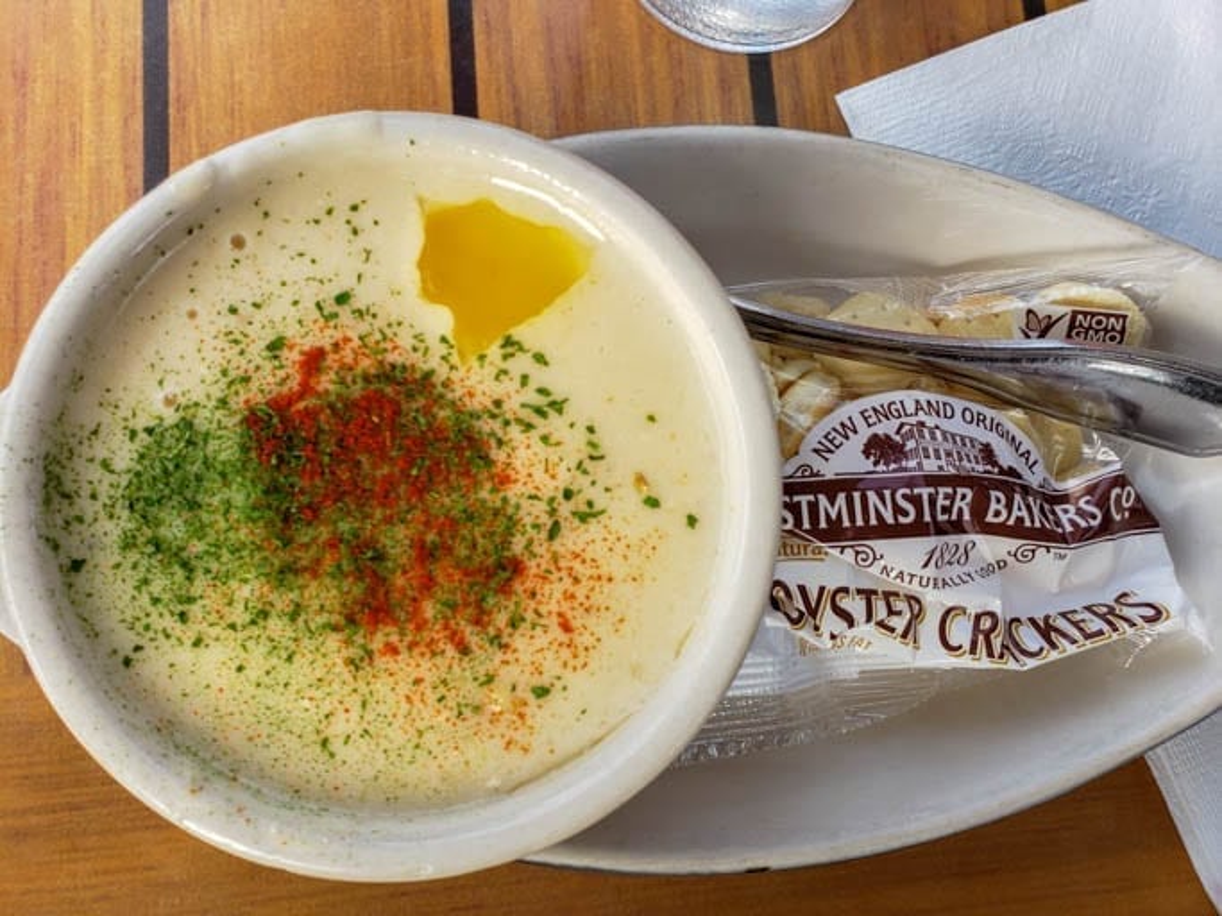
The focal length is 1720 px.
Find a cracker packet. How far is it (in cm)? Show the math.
Position in the image: (943, 508)
Opposite edges: (782, 745), (1108, 262)
Span in the image = √((1108 - 782)² + (745 - 262)²) = 583 px
Physical span ≈ 9.0 cm
Distance from the camera = focal length · physical span / span in the image = 1720 · 9.0 / 583 = 26.6 cm
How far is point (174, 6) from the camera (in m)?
0.294
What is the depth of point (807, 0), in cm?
29.9
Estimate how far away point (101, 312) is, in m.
0.225
